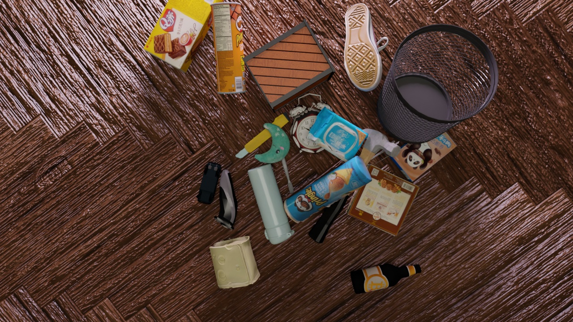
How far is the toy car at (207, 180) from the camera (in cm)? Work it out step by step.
Opposite edges: (215, 162), (203, 203)
Real size parallel to the image plane ~ 11.3 cm
Size in pixels = sqrt((215 - 203)**2 + (203 - 162)**2) = 43 px
Focal length ~ 410 px
Depth = focal length * real size / size in pixels = 410 * 11.3 / 43 = 107.7 cm
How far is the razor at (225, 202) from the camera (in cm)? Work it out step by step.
Opposite edges: (229, 172), (223, 225)
Real size parallel to the image plane ~ 14.3 cm
Size in pixels = sqrt((229 - 223)**2 + (225 - 172)**2) = 53 px
Depth = focal length * real size / size in pixels = 410 * 14.3 / 53 = 110.6 cm
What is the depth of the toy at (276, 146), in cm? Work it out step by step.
Opposite edges: (278, 125), (267, 163)
Real size parallel to the image plane ~ 10.2 cm
Size in pixels = sqrt((278 - 267)**2 + (163 - 125)**2) = 40 px
Depth = focal length * real size / size in pixels = 410 * 10.2 / 40 = 104.5 cm
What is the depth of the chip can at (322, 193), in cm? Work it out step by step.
Opposite edges: (287, 215), (366, 167)
Real size parallel to the image plane ~ 23.4 cm
Size in pixels = sqrt((366 - 287)**2 + (215 - 167)**2) = 92 px
Depth = focal length * real size / size in pixels = 410 * 23.4 / 92 = 104.3 cm
